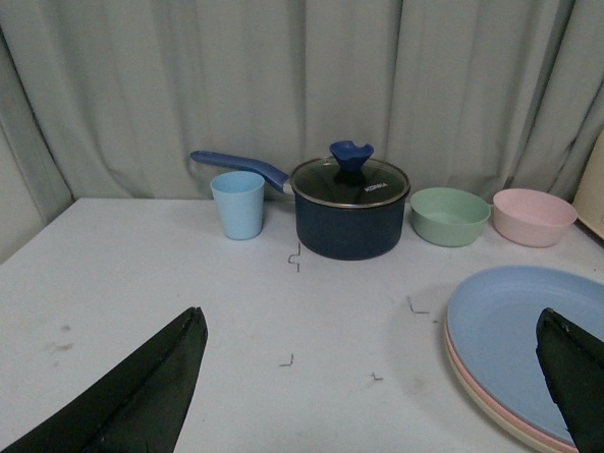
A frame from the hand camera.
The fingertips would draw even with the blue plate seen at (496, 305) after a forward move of 279 mm.
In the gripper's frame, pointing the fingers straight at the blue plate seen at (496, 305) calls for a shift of 188 mm to the right and 243 mm down.
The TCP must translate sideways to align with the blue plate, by 188 mm to the right.
